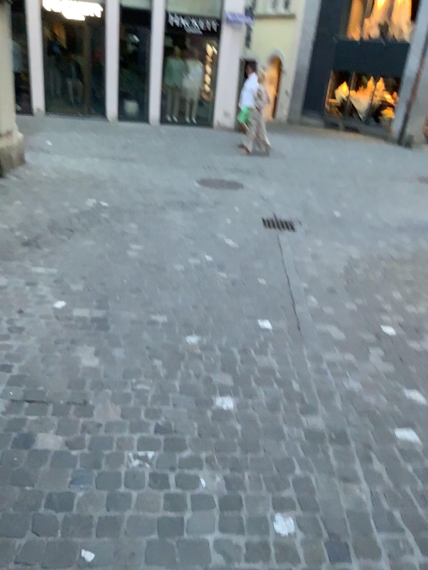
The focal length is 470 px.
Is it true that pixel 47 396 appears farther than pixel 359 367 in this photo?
No

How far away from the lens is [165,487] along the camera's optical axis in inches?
68.9

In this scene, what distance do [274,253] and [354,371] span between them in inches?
86.1

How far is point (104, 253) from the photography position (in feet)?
13.9

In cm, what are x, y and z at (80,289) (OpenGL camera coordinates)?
(-96, -8, -342)

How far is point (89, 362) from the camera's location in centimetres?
249

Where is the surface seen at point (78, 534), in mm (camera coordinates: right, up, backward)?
(-435, -823, -1519)

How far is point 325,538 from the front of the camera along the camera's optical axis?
1625mm

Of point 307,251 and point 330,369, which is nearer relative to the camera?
point 330,369

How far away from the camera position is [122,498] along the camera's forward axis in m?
1.68

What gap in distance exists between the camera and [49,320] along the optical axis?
9.53 feet

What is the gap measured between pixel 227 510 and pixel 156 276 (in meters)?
2.37

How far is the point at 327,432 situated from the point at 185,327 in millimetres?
1182

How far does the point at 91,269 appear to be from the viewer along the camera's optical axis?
3836mm

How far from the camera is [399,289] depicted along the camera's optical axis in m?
4.11

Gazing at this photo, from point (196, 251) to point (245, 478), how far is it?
2910 mm

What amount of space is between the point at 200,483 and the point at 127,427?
432 millimetres

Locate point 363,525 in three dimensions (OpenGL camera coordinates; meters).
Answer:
(0.54, -0.88, -1.69)

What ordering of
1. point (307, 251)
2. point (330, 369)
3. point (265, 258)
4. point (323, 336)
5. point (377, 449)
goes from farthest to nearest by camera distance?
point (307, 251), point (265, 258), point (323, 336), point (330, 369), point (377, 449)

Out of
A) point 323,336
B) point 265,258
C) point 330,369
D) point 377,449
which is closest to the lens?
point 377,449

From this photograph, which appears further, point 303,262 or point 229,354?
point 303,262

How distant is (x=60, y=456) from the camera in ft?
6.05

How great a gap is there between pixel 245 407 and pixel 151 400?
0.45 metres
